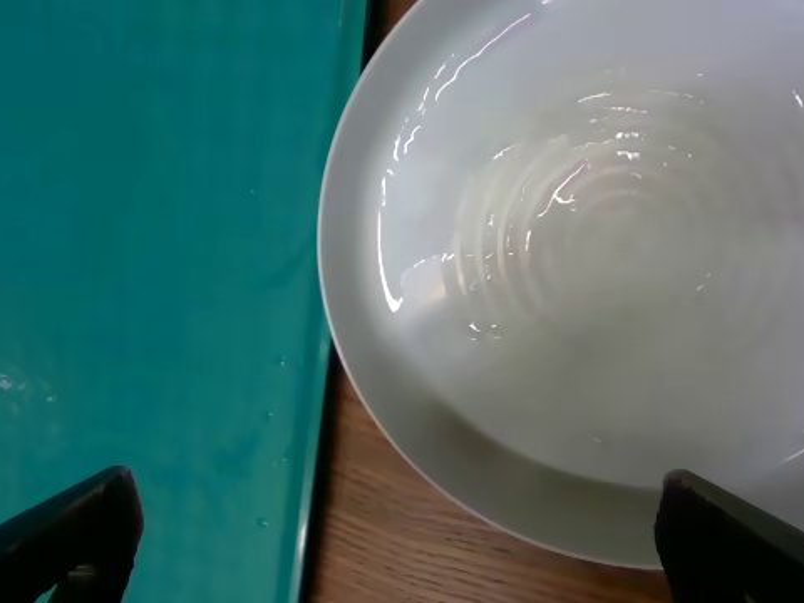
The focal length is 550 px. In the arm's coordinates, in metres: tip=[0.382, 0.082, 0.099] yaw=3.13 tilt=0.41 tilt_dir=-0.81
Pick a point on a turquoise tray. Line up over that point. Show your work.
Turquoise tray: pixel (101, 131)
Going straight down, the gripper lands at: (479, 364)
Gap right in the image ≈ -0.168 m
Gap up in the image ≈ 0.087 m
Image right, in the arm's axes = (cos(yaw), sin(yaw)) = (cos(3.13), sin(3.13)) = (-1.000, 0.012)
Image up, in the arm's axes = (-sin(yaw), cos(yaw)) = (-0.012, -1.000)
Move = gap right × image right + gap up × image up = -0.168 × (-1.000, 0.012) + 0.087 × (-0.012, -1.000) = (0.167, -0.089) m
Goal = tip + move = (0.382, 0.082) + (0.167, -0.089) = (0.549, -0.007) m
Length of the move = √(0.167² + (-0.089)²) = 0.189 m
Lined up already (within 0.02 m)? 0.189 ≥ 0.02, so no
